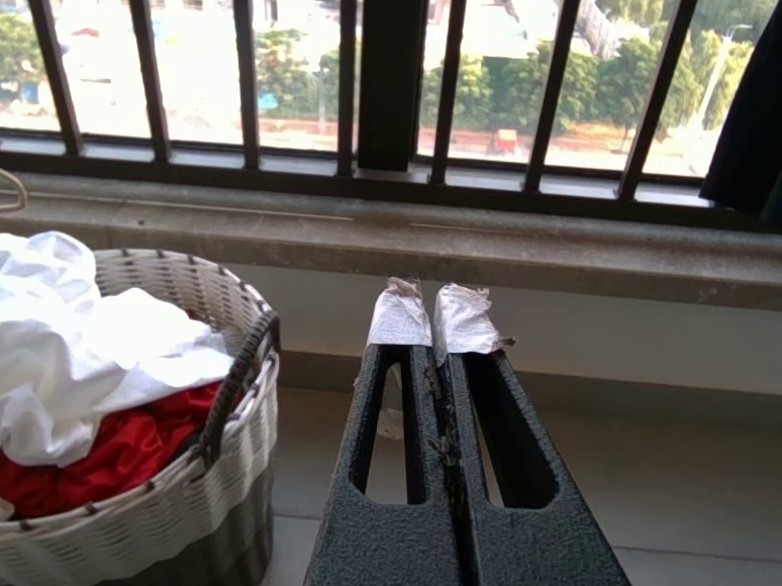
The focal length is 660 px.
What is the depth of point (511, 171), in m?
0.927
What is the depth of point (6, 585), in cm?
54.3
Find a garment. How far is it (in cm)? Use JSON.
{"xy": [149, 431], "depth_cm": 52.2}
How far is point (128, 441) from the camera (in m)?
0.499
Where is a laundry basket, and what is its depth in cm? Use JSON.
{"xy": [130, 571], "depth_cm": 55.0}
